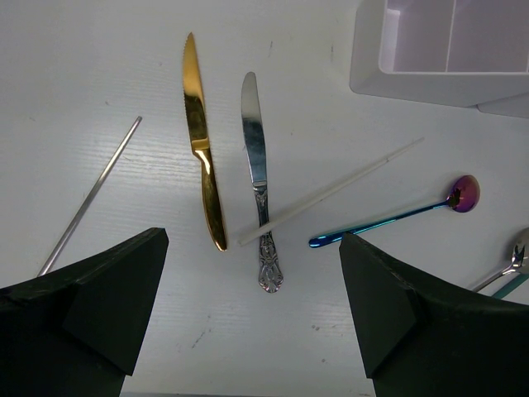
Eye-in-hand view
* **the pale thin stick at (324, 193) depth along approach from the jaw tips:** 14.4 centimeters
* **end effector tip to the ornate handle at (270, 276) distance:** 20.7 centimeters
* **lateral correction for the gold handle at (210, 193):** left
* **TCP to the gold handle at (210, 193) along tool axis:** 13.3 centimeters
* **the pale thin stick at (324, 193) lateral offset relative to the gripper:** 6.8 centimeters to the right
